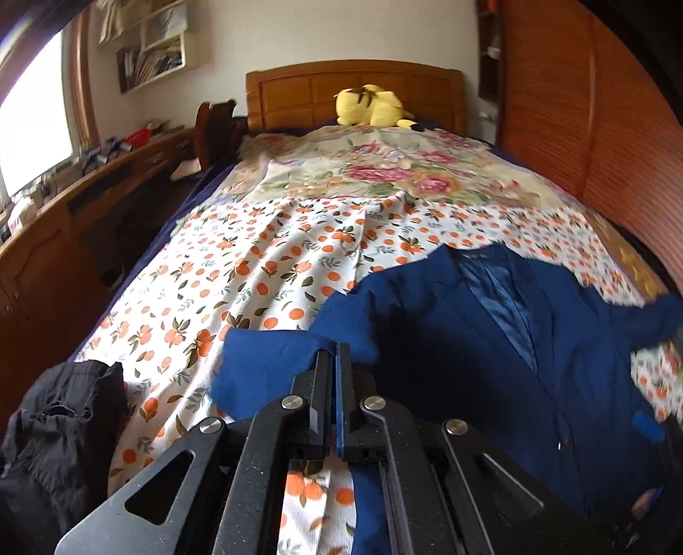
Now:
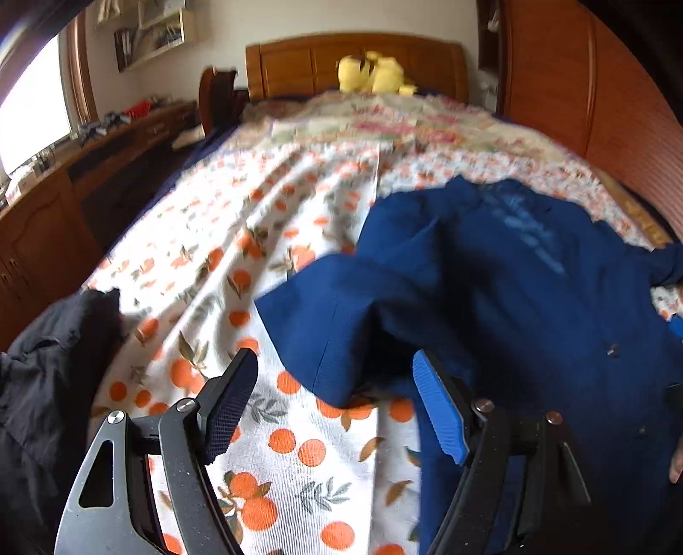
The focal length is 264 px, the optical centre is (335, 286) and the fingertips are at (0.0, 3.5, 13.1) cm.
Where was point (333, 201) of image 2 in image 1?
[311, 285]
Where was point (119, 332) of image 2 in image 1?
[125, 403]
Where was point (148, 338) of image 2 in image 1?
[151, 416]
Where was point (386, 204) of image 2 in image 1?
[361, 295]
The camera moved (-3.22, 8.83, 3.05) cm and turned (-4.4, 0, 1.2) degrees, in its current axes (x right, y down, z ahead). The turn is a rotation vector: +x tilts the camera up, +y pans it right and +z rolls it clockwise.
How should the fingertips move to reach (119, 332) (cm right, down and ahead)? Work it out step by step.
Same point in image 1: (125, 403)
Lens distortion: too large to triangulate
Estimated depth ≈ 21.4 cm
Right of the camera ≈ -23.7 cm
Down from the camera ≈ 5.0 cm
Offset = (right, down, depth) − fingertips = (-23.7, 5.0, 21.4) − (0.0, 3.5, 13.1) = (-23.7, 1.5, 8.3) cm
If I closed now, would that point be between the fingertips? no
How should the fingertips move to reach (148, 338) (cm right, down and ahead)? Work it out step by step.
Same point in image 1: (151, 416)
Lens distortion: too large to triangulate
Estimated depth ≈ 20.7 cm
Right of the camera ≈ -18.2 cm
Down from the camera ≈ 5.1 cm
Offset = (right, down, depth) − fingertips = (-18.2, 5.1, 20.7) − (0.0, 3.5, 13.1) = (-18.2, 1.6, 7.6) cm
If I closed now, would that point be between the fingertips? no
